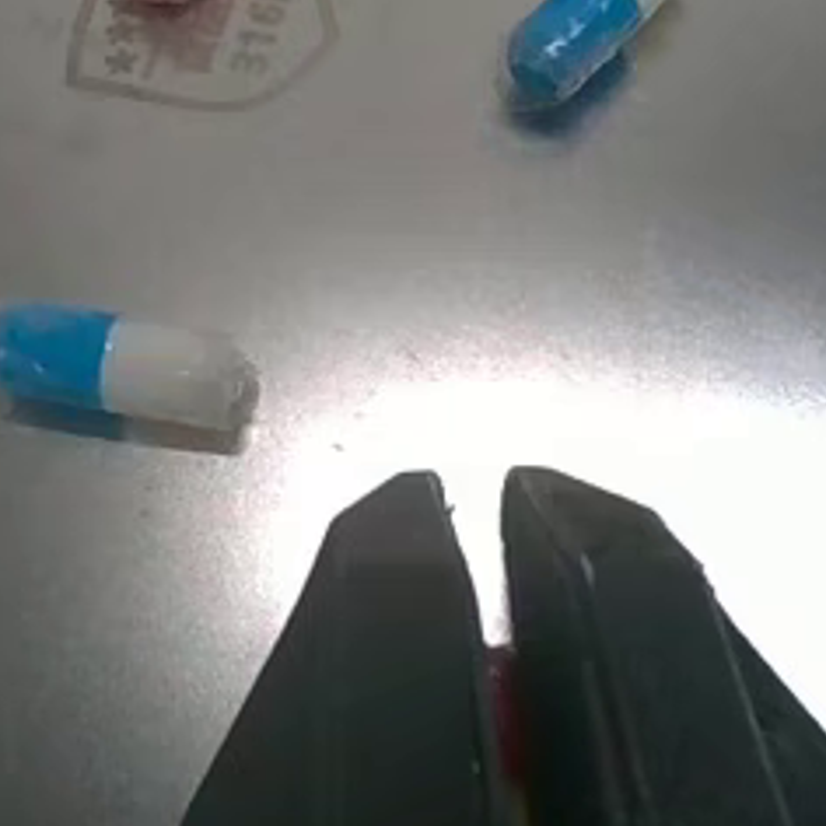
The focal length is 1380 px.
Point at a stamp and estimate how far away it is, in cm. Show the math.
Pixel: (222, 50)
Edge pixels: (66, 57), (331, 4)
Size in pixels = sqrt((331 - 66)**2 + (57 - 4)**2) = 270 px
True size ~ 2.5 cm
Distance from the camera = focal length * true size / size in pixels = 1380 * 2.5 / 270 = 12.8 cm
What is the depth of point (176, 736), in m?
0.101
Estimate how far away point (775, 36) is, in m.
0.121
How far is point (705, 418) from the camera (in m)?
0.108
